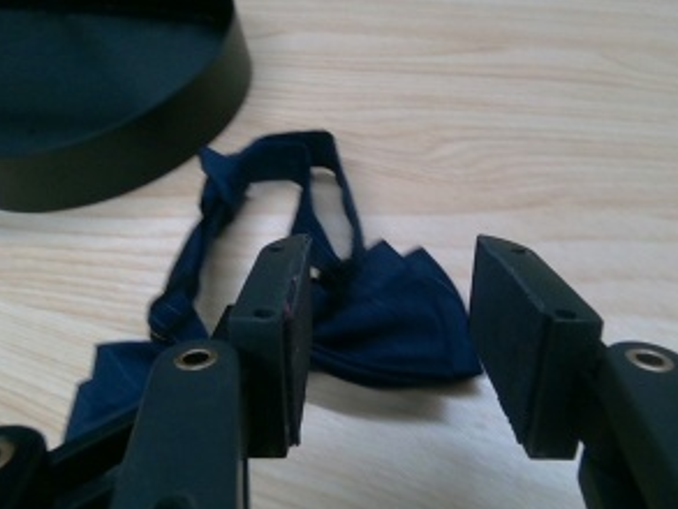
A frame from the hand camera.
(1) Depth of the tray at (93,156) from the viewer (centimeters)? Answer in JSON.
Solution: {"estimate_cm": 19}
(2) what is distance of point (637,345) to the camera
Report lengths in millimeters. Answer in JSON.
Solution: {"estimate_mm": 72}
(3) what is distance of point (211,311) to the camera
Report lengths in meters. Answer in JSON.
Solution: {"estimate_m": 0.17}
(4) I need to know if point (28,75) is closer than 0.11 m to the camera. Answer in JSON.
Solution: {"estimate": false}
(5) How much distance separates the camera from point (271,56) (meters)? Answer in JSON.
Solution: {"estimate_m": 0.25}
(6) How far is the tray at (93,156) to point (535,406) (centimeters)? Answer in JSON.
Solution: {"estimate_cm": 17}
